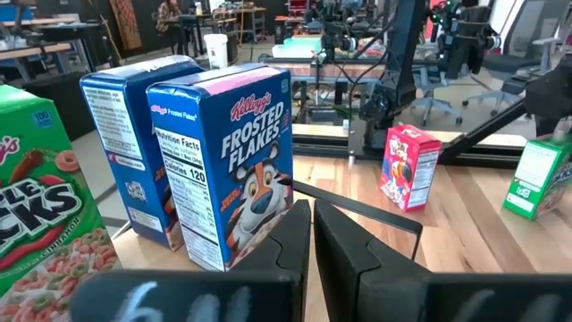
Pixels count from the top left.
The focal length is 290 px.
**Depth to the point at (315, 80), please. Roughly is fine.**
roughly 65 inches

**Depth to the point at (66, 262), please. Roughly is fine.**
roughly 6 inches

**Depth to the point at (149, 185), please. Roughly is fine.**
roughly 7 inches

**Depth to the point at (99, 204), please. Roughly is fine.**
roughly 73 inches

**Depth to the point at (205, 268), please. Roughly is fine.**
roughly 8 inches

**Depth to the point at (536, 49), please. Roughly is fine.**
roughly 121 inches

